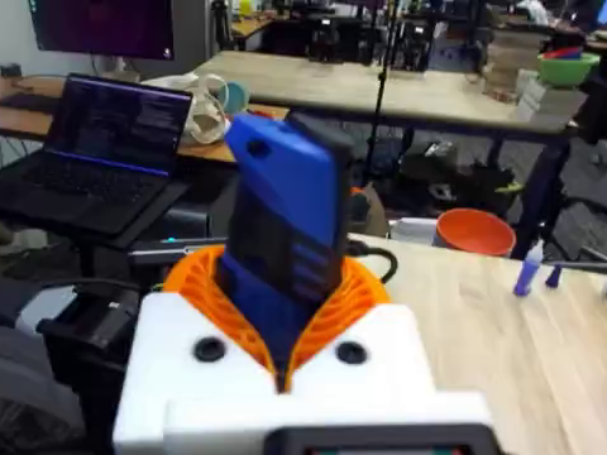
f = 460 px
Input: What is the depth value of pixel 387,81 (m)? Round it. Answer in a sentence.
Output: The depth of pixel 387,81 is 2.4 m.
Input: Say which is nearer to the lens: pixel 38,374 or pixel 486,210. Answer in a sentence.
Output: Checking pixel 38,374 against pixel 486,210, the one with less depth is pixel 38,374.
Input: Would you say pixel 94,137 or pixel 388,199 is farther from the camera? Answer in a sentence.
Output: Between pixel 388,199 and pixel 94,137, the one that lies farther from the camera is pixel 388,199.
Input: What is the distance between the camera and pixel 515,24 (m)? Round it. Answer in a sentence.
Output: From the viewpoint of this photo, pixel 515,24 is 2.3 m away.
Input: What's the depth to pixel 563,339 (m)? Round it. Answer in a sentence.
Output: The camera sees pixel 563,339 at a depth of 0.7 m.
